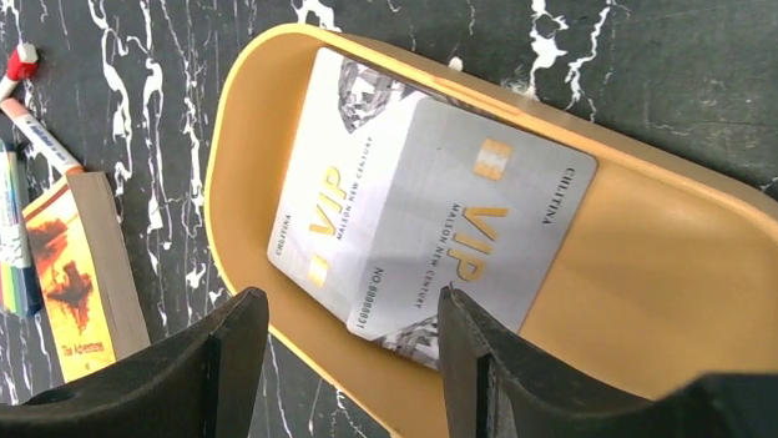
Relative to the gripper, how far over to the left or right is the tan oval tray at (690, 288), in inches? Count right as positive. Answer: 3.6
